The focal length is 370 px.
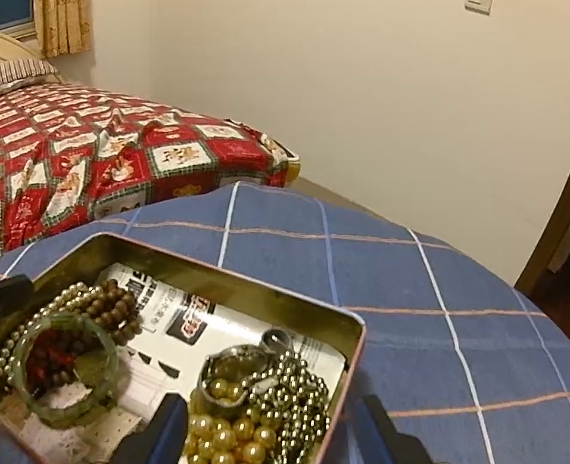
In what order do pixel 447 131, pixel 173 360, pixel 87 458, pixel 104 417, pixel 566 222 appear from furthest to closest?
pixel 447 131 > pixel 566 222 > pixel 173 360 > pixel 104 417 > pixel 87 458

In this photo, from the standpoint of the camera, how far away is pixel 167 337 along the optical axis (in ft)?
0.73

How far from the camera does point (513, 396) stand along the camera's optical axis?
0.20m

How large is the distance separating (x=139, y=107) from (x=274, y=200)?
0.61m

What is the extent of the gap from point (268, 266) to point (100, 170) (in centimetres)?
29.6

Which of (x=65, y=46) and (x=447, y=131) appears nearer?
(x=447, y=131)

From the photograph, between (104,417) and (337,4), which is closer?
(104,417)

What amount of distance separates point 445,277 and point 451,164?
3.392 ft

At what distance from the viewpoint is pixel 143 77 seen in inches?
89.43

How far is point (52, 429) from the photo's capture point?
15.3cm

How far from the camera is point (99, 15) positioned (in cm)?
181.7

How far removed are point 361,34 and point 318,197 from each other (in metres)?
0.76

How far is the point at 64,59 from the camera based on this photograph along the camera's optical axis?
1.80 meters

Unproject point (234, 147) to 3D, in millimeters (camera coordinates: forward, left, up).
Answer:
(574, 78, 138)

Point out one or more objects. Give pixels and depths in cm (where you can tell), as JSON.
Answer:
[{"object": "silver ring", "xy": [227, 377]}, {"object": "blue checked cloth", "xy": [486, 380], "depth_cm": 21.5}, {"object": "shallow metal tin", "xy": [352, 353]}, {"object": "metal ball chain", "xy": [296, 416]}, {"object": "red patterned cover", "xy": [69, 166], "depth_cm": 43.8}, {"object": "green jade bangle", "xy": [64, 416]}]

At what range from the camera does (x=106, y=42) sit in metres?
1.96

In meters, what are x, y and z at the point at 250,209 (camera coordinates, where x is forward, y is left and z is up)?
(0.359, 0.034, 0.022)

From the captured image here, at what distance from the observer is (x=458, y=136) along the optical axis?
1.14 m
